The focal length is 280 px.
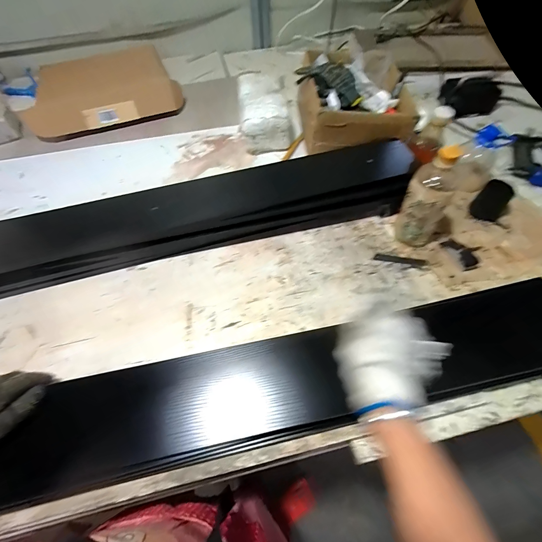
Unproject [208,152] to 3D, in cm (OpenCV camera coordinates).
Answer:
(-17.2, -32.4, 76.6)

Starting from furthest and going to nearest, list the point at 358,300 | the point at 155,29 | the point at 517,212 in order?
the point at 155,29 → the point at 517,212 → the point at 358,300

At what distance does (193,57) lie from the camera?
108.6 cm

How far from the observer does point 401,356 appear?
0.325 metres

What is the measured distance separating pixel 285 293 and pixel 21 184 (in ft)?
2.532

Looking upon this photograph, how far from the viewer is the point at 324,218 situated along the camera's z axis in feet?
1.928

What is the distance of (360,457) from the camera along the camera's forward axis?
0.384 meters

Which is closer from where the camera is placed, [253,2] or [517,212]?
[517,212]

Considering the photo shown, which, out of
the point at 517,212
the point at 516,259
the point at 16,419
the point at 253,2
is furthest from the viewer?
the point at 253,2

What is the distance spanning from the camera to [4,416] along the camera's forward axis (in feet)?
1.158

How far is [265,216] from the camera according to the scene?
53.1 cm

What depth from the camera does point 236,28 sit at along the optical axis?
3.396 ft

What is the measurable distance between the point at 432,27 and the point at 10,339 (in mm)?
1584

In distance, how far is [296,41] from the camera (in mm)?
1083

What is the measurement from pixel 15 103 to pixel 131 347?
117.2cm

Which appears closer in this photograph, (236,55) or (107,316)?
(107,316)

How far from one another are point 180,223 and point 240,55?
0.981 metres

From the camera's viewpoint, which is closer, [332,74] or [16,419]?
[16,419]

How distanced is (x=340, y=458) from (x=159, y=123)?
53.92 inches

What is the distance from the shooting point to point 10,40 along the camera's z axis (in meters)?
1.014

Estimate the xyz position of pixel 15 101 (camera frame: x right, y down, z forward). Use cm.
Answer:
(-94.3, -62.4, 102.8)

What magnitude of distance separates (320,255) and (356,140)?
0.320 m

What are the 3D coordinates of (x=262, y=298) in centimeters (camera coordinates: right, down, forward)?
(-1.5, 5.1, 51.3)
